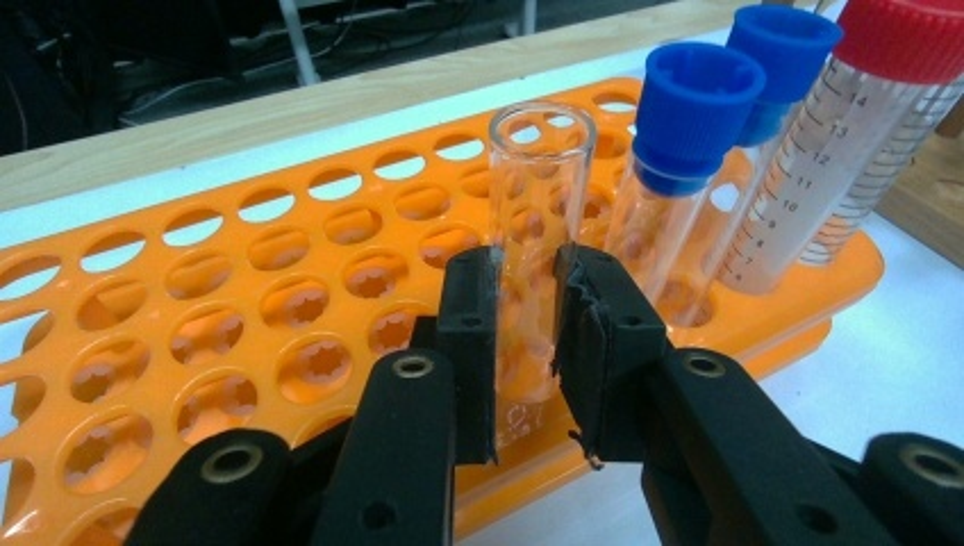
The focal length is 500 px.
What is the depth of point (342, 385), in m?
0.114
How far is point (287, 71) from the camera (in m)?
1.681
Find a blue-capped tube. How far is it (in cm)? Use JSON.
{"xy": [703, 78], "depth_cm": 6.6}
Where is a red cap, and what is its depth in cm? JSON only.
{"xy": [901, 44], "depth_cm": 7.7}
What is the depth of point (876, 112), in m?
0.086
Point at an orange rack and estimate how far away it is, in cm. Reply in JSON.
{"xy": [205, 312], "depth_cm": 13.0}
